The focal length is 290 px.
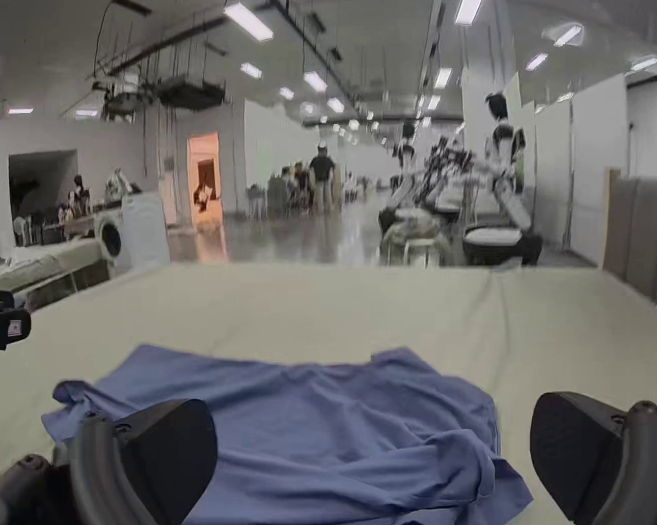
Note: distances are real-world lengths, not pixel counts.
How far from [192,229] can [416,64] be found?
7.727 m

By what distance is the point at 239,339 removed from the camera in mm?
567

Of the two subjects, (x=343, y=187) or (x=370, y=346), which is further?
(x=343, y=187)

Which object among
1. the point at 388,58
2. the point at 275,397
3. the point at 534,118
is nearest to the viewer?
the point at 275,397

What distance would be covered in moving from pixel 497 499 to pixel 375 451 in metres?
0.139

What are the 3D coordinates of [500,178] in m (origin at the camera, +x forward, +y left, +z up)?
(2.076, -1.423, 0.722)

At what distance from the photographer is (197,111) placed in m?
7.132

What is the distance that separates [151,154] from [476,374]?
884.4cm

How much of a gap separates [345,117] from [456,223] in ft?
16.145

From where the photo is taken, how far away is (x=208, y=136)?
23.919 ft

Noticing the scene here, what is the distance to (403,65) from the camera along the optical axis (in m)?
7.186

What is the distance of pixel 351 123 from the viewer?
7645 mm

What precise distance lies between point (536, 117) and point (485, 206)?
212.8cm

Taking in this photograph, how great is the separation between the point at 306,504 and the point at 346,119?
8608mm

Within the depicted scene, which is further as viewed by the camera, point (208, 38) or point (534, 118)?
point (208, 38)

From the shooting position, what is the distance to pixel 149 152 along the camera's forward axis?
6.814 meters

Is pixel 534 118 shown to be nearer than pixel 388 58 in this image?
Yes

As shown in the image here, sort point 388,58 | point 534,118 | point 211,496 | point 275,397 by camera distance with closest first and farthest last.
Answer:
point 211,496, point 275,397, point 534,118, point 388,58

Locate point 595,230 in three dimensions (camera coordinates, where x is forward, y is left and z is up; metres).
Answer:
(1.979, -2.562, 0.327)

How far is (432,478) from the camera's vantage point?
207mm

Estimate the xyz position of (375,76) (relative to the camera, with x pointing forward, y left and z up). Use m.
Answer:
(7.536, -1.238, 5.653)

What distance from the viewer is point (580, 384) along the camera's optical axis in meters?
0.301

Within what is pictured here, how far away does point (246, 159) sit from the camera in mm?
7218
